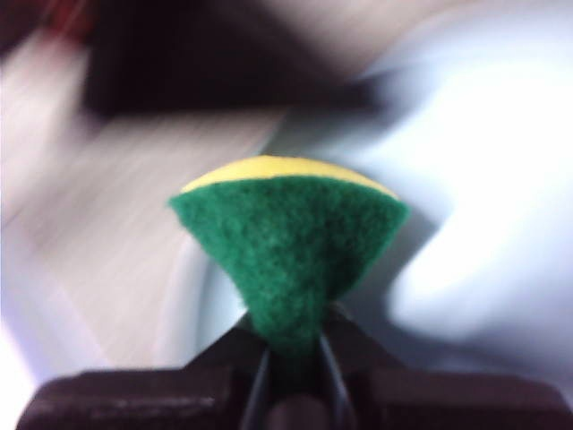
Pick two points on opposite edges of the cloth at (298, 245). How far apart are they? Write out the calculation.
True size ≈ 4.8 cm
Edges: (204, 175), (353, 285)
Size in the image = √((353 - 204)² + (285 - 175)²) = 185 px
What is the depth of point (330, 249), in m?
0.097
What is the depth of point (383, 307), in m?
0.171
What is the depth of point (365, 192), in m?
0.101
